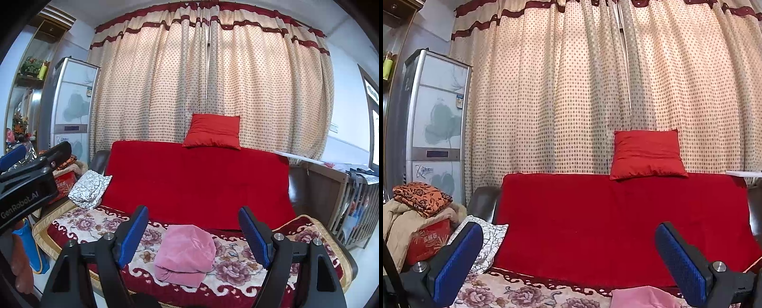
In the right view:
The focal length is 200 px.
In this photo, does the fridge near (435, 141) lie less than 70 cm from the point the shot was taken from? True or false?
False
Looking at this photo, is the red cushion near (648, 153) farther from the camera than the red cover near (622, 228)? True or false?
True
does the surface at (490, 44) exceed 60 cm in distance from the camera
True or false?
True
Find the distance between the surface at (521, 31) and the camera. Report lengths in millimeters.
Roughly 1371 mm.
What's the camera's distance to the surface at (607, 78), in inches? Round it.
49 in from the camera.
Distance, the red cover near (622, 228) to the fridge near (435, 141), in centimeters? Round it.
Just about 126 cm.
